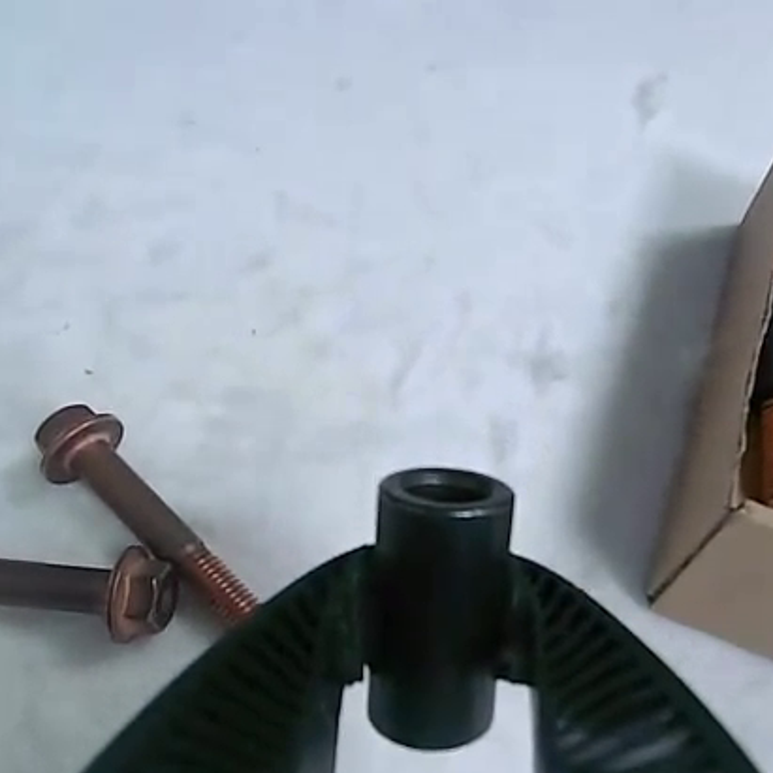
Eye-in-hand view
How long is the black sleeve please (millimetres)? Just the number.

42

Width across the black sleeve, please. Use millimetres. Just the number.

21

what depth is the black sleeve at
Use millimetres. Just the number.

116

